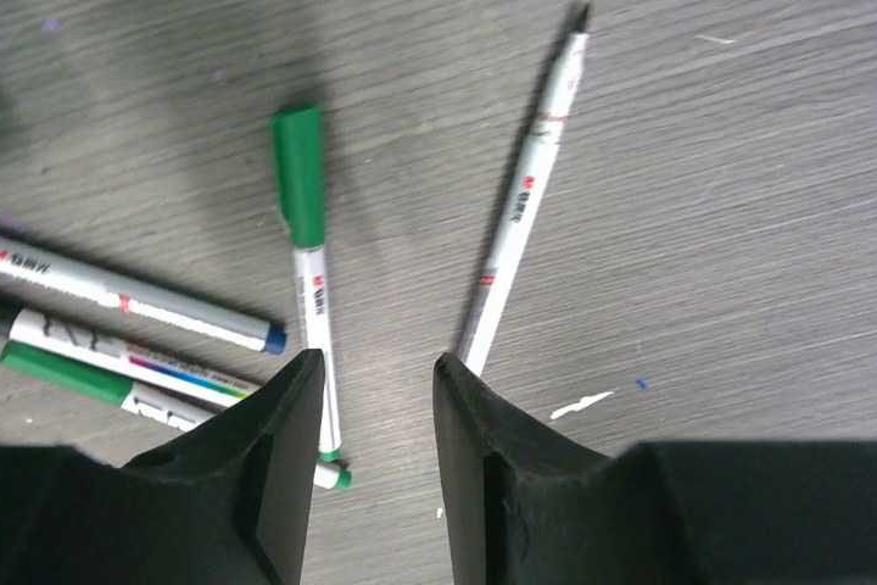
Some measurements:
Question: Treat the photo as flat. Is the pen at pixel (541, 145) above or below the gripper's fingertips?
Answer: Above

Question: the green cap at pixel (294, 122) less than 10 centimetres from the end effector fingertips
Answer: Yes

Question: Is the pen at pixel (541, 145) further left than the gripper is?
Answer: No

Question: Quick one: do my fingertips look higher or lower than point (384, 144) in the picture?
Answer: Lower

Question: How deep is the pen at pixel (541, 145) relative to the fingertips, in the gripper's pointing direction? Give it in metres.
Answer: 0.055 metres

